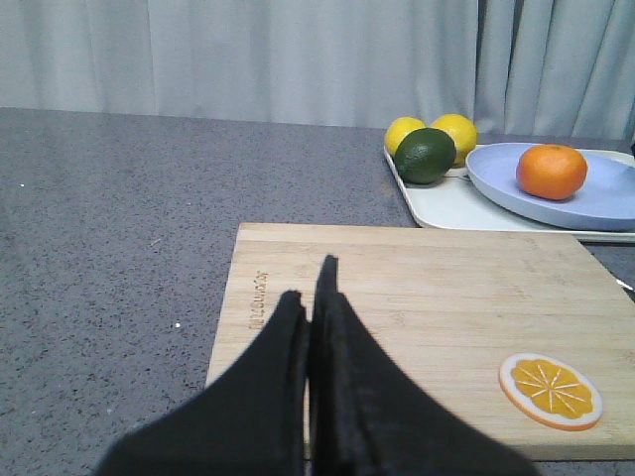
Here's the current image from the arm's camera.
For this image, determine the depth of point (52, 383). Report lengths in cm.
30.5 cm
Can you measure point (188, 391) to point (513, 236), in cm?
33.5 cm
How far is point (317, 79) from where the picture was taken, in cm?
79.1 cm
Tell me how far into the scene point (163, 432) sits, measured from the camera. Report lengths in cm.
6.2 cm
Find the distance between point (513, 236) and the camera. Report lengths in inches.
18.9 in
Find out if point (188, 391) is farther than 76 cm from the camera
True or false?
false
